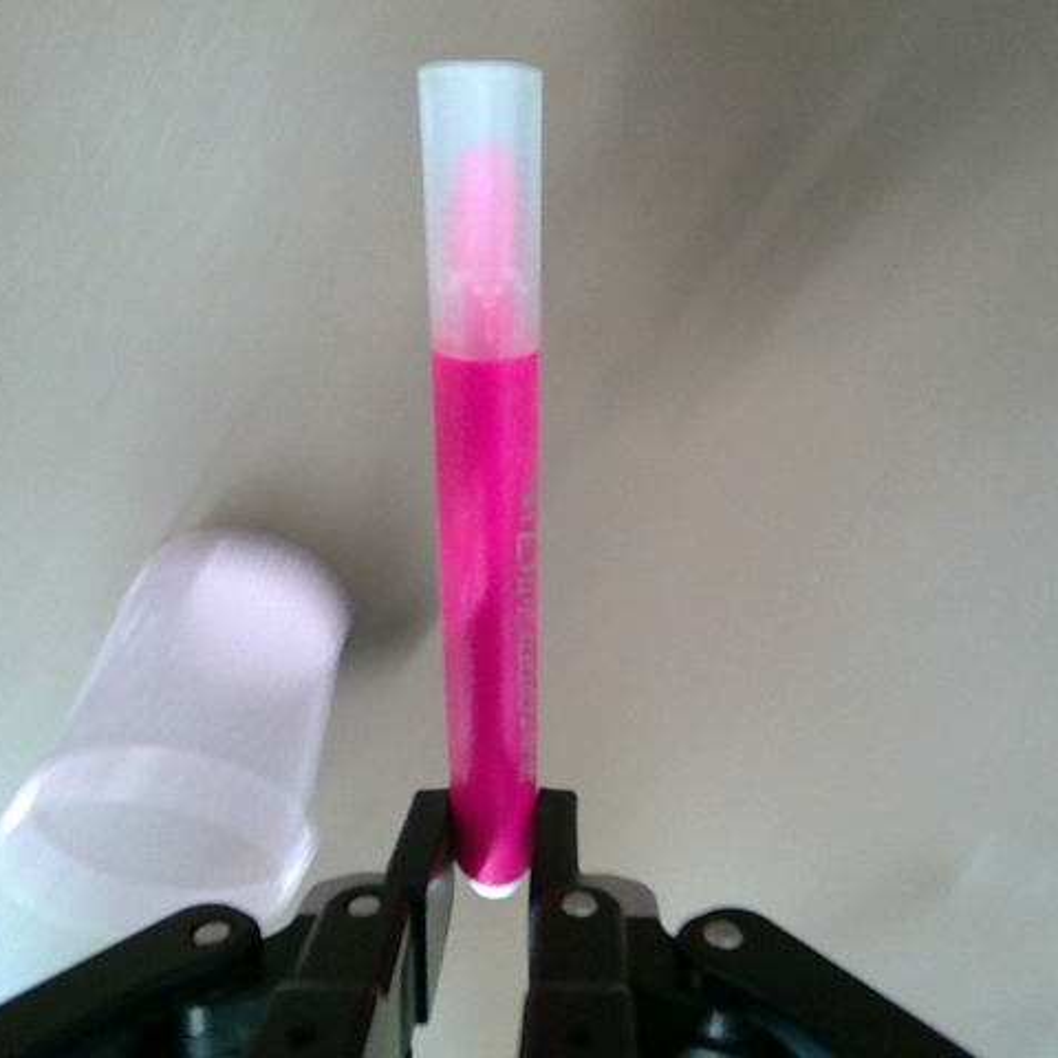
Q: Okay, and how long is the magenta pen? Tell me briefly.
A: 12.8 cm end to end.
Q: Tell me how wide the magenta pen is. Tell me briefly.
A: About 1.5 cm.
